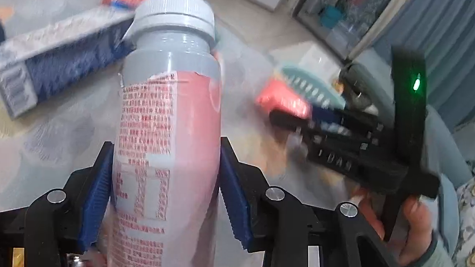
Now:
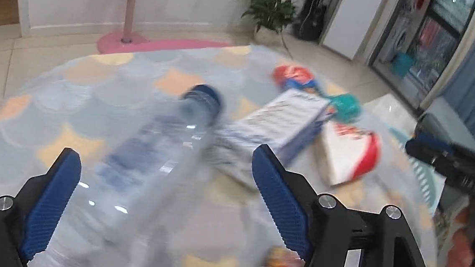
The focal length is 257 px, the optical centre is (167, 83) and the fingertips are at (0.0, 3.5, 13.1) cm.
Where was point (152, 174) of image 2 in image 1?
out of view
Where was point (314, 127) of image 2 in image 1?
[111, 46]
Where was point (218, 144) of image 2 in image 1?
out of view
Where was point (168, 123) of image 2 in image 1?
out of view
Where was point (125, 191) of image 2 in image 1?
out of view
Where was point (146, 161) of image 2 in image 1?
out of view
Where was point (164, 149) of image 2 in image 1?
out of view
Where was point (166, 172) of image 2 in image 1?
out of view
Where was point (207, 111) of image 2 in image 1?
out of view
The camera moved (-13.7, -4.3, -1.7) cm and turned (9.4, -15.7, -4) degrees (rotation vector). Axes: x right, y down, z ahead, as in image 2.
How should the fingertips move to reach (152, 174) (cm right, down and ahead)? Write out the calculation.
Match in image 1: out of view, so can't triangulate
Estimated depth: about 15.7 cm
Right of the camera: about -1.0 cm
Down from the camera: about 5.8 cm
Offset = (right, down, depth) - fingertips = (-1.0, 5.8, 15.7) - (0.0, 3.5, 13.1) = (-1.0, 2.3, 2.6) cm
Between the fingers? no
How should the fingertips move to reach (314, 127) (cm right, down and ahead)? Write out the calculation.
Match in image 1: (111, 46)
Lens distortion: too large to triangulate
Estimated depth: about 22.9 cm
Right of the camera: about 15.0 cm
Down from the camera: about 4.5 cm
Offset = (right, down, depth) - fingertips = (15.0, 4.5, 22.9) - (0.0, 3.5, 13.1) = (15.0, 1.0, 9.8) cm
Between the fingers? no
